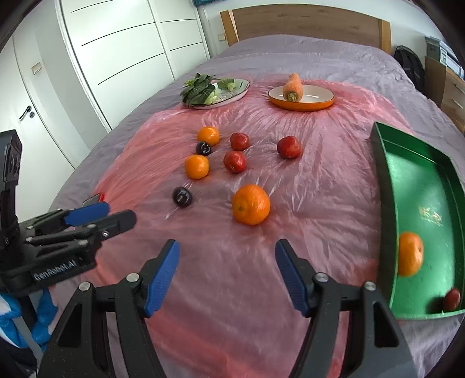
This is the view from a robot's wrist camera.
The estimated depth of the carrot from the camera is 13.0 inches.
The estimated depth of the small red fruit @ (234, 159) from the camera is 9.6 inches.
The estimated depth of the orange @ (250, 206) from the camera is 7.2 inches.
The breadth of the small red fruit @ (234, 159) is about 1.2 inches.
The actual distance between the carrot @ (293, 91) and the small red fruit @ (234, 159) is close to 9.5 inches.
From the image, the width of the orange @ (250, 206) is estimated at 1.6 inches.
